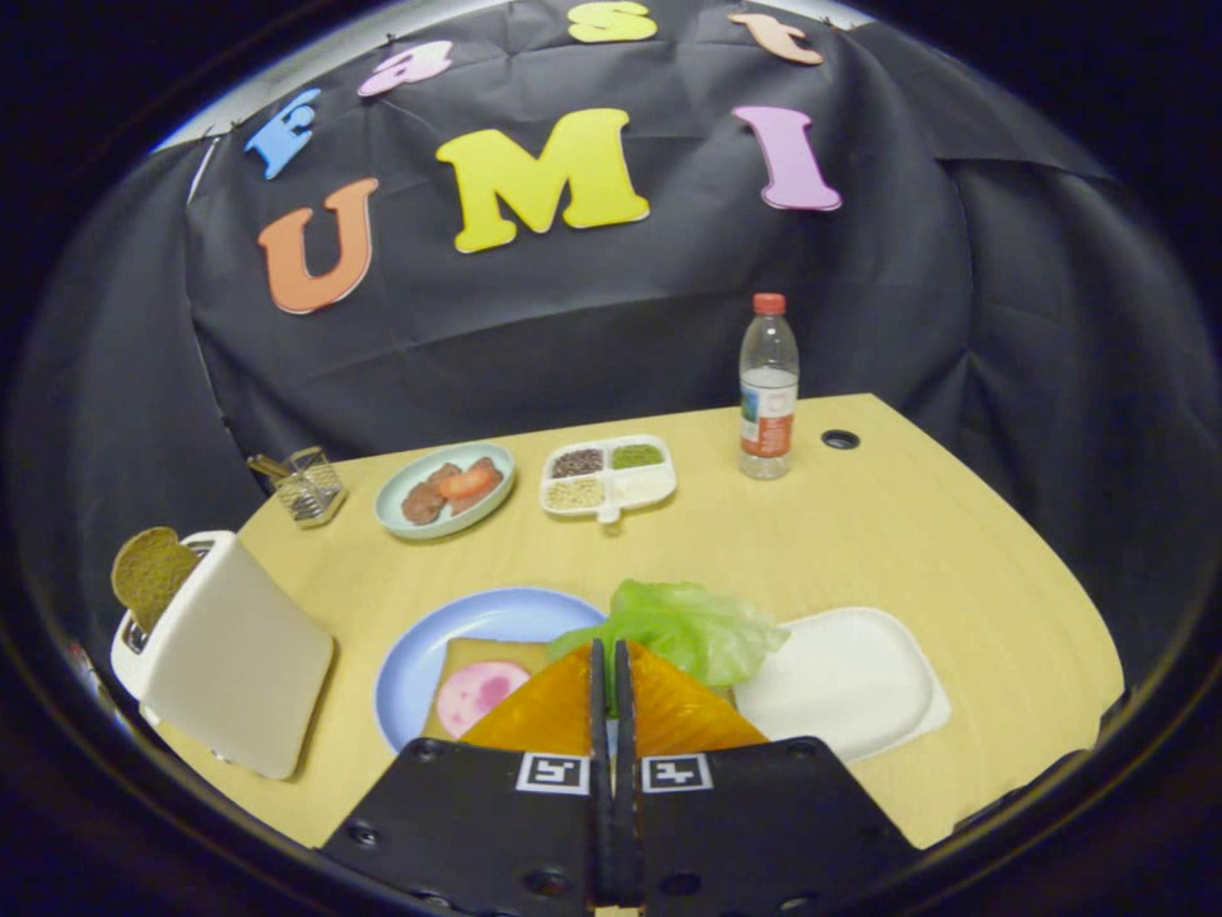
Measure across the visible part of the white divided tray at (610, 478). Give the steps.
True size: about 16.4 cm
Opposite edges: (539, 492), (674, 470)
Size in the image = sqrt((674 - 539)^2 + (492 - 470)^2) = 137 px
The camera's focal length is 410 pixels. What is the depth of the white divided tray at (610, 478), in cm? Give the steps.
Distance = focal length * true size / size in the image = 410 * 16.4 / 137 = 49.1 cm
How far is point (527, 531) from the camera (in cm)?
43.6
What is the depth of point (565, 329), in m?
0.689
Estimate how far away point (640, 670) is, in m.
0.120
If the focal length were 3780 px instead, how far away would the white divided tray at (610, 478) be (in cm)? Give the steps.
Distance = focal length * true size / size in the image = 3780 * 16.4 / 137 = 452.5 cm
